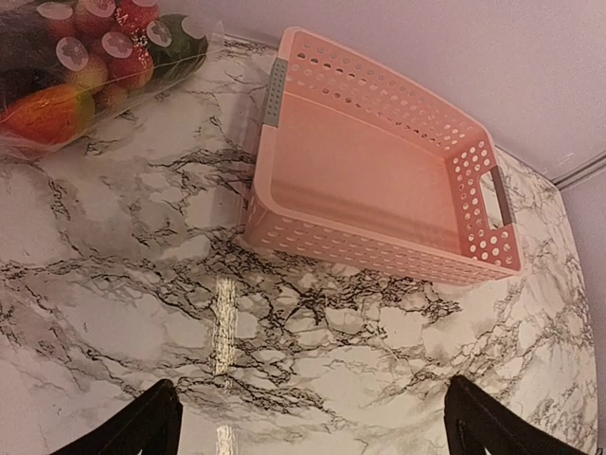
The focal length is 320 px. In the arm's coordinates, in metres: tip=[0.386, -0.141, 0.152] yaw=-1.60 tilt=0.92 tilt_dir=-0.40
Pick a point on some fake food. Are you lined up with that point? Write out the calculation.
Fake food: pixel (109, 47)
Spot straight below the gripper: (226, 377)
Gap right in the image ≈ -0.131 m
Gap up in the image ≈ 0.208 m
Image right, in the arm's axes = (cos(yaw), sin(yaw)) = (cos(-1.60), sin(-1.60)) = (-0.029, -1.000)
Image up, in the arm's axes = (-sin(yaw), cos(yaw)) = (1.000, -0.029)
Move = gap right × image right + gap up × image up = -0.131 × (-0.029, -1.000) + 0.208 × (1.000, -0.029) = (0.212, 0.125) m
New position = tip + move = (0.386, -0.141) + (0.212, 0.125) = (0.598, -0.016) m
Length of the move = √(0.212² + 0.125²) = 0.246 m
Lined up (within 0.02 m)? 0.246 ≥ 0.02, so no
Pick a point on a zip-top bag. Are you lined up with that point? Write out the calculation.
Zip-top bag: pixel (70, 90)
Spot straight below the gripper: (226, 377)
Gap right in the image ≈ -0.145 m
Gap up in the image ≈ 0.167 m
Image right, in the arm's axes = (cos(yaw), sin(yaw)) = (cos(-1.60), sin(-1.60)) = (-0.029, -1.000)
Image up, in the arm's axes = (-sin(yaw), cos(yaw)) = (1.000, -0.029)
Move = gap right × image right + gap up × image up = -0.145 × (-0.029, -1.000) + 0.167 × (1.000, -0.029) = (0.171, 0.140) m
New position = tip + move = (0.386, -0.141) + (0.171, 0.140) = (0.557, -0.001) m
Length of the move = √(0.171² + 0.140²) = 0.221 m
Lined up (within 0.02 m)? 0.221 ≥ 0.02, so no
